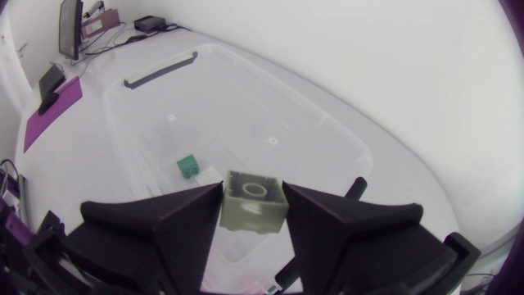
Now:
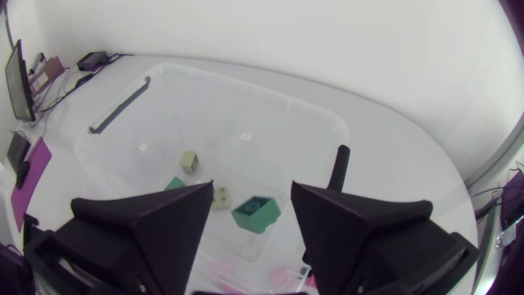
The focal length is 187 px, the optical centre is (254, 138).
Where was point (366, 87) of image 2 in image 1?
[402, 131]
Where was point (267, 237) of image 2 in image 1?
[258, 241]
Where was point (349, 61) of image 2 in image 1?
[394, 99]
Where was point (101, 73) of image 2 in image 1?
[155, 37]
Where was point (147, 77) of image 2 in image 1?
[195, 52]
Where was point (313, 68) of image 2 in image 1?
[358, 96]
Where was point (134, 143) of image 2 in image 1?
[164, 111]
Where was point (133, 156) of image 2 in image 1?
[158, 122]
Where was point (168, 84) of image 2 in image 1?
[213, 66]
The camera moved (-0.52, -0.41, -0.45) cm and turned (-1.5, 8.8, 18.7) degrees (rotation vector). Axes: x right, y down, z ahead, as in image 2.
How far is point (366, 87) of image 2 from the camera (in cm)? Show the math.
Match in image 1: (402, 131)
Lens distortion: too large to triangulate
Estimated depth ≈ 47.3 cm
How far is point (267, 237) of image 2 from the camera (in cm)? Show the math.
Match in image 1: (258, 241)
Lens distortion: too large to triangulate
Estimated depth ≈ 26.4 cm
